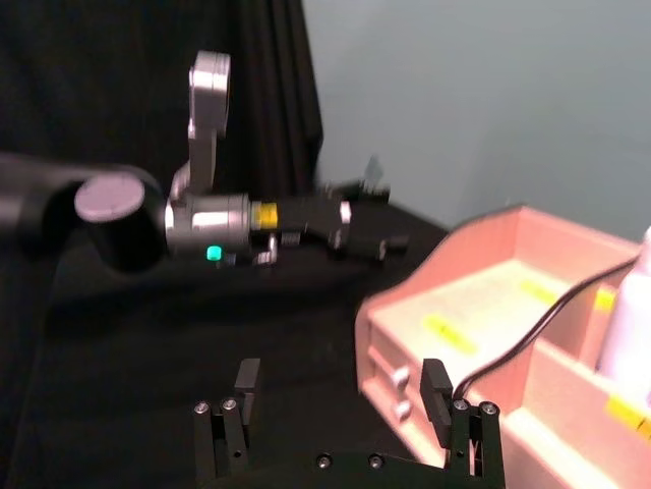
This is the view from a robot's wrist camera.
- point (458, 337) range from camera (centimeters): 29.8
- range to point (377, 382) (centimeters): 36.1
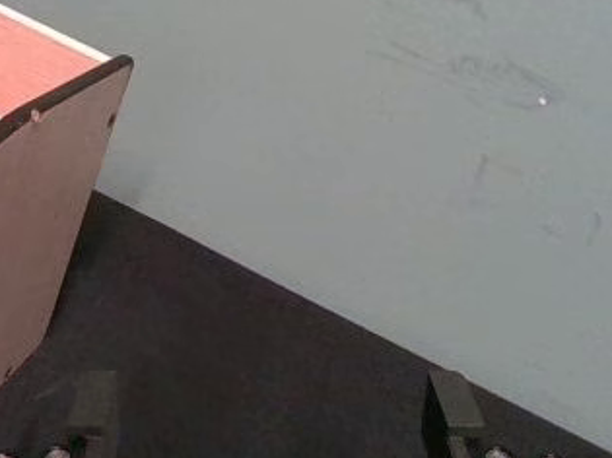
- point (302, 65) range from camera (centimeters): 39.3
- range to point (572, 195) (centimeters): 39.1
